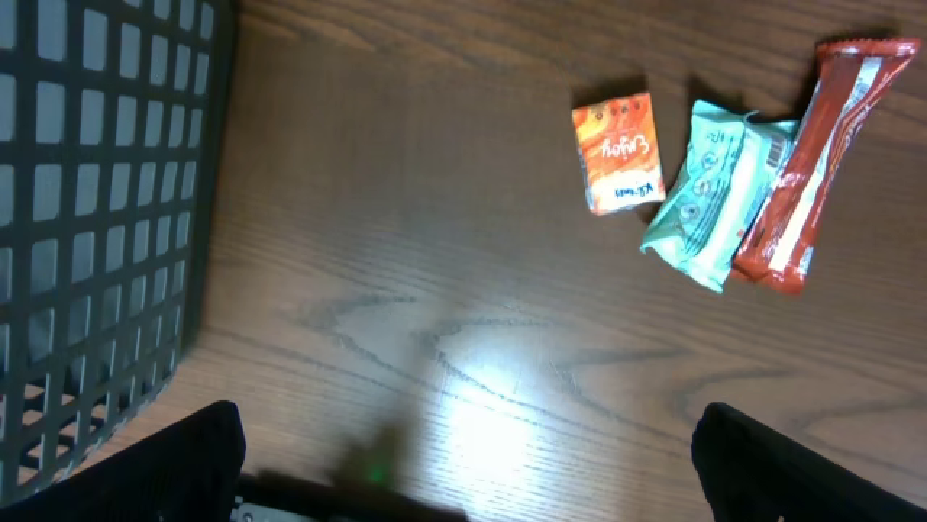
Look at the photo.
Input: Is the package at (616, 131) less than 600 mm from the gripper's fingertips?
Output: Yes.
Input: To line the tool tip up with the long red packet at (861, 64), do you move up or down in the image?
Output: Up.
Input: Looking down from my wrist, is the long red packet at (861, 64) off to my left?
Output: No.
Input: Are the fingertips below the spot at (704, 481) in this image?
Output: No.
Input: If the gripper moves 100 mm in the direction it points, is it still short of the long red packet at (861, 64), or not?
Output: Yes.
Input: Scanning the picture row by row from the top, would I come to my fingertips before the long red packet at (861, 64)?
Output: No.
